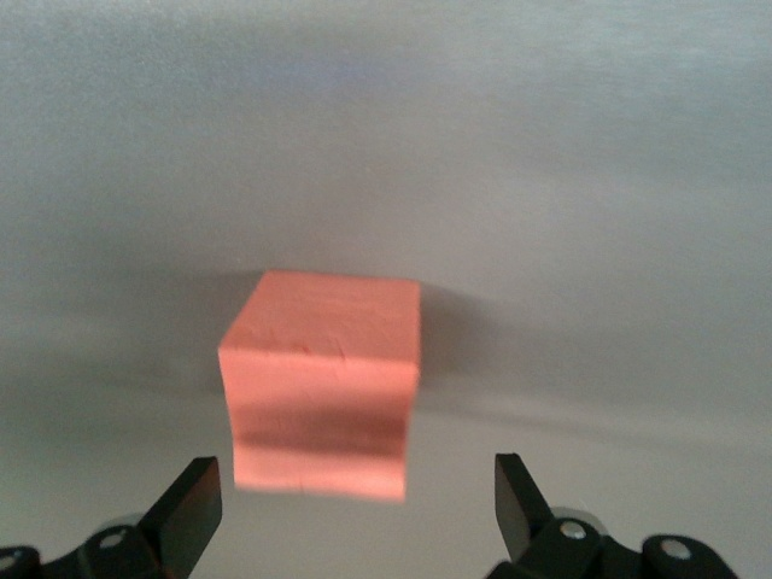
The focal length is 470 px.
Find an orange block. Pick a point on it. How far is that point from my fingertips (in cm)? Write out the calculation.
Where the fingertips would meet: at (358, 461), depth ≈ 16.4 cm
Orange block: at (320, 352), depth ≈ 15.1 cm
Ahead = object depth - fingertip depth = 15.1 - 16.4 = -1.3 cm
Right of the fingertips ≈ -1.1 cm
Down from the fingertips ≈ -4.0 cm
Distance = √(ahead² + right² + down²) = √((-1.3)² + (-1.1)² + (-4.0)²) = 4.3 cm
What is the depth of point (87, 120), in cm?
17.3
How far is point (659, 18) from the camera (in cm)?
14.7
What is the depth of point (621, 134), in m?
0.163
